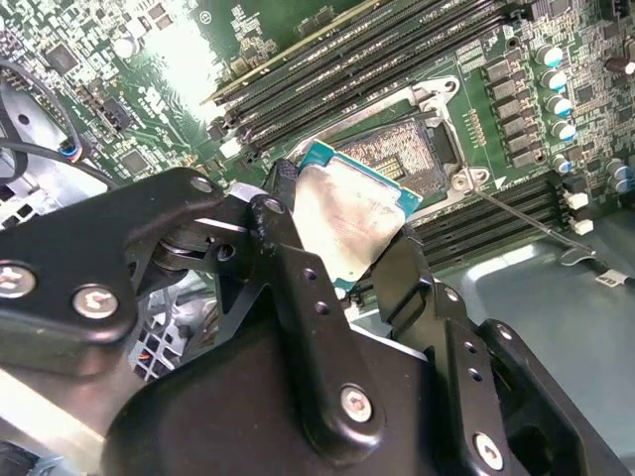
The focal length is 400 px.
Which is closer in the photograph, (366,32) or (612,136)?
(366,32)

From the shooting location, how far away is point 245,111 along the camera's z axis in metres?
0.199

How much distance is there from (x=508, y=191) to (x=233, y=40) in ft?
0.554

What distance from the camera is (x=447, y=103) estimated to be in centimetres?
19.8

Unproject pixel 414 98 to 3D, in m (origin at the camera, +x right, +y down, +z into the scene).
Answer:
(0.049, -0.069, 0.196)

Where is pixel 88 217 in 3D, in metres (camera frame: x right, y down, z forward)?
(-0.043, -0.004, 0.074)

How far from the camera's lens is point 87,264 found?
2.56 inches

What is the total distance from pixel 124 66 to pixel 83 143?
5.0 cm

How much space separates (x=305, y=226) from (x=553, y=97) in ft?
0.484

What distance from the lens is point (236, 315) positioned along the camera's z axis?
0.318ft

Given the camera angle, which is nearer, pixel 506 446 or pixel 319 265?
pixel 506 446

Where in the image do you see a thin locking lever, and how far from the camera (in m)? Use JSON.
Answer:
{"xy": [549, 230], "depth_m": 0.237}

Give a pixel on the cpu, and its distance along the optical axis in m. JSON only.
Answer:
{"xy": [349, 221], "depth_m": 0.143}

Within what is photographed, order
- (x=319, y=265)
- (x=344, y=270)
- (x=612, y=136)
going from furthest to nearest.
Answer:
(x=612, y=136) → (x=344, y=270) → (x=319, y=265)

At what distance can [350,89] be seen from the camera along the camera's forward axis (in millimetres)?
194

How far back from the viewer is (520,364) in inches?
3.99

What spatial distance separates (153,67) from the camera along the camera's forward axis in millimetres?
191

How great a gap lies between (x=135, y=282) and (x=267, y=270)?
29 mm

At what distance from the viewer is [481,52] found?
0.184 meters
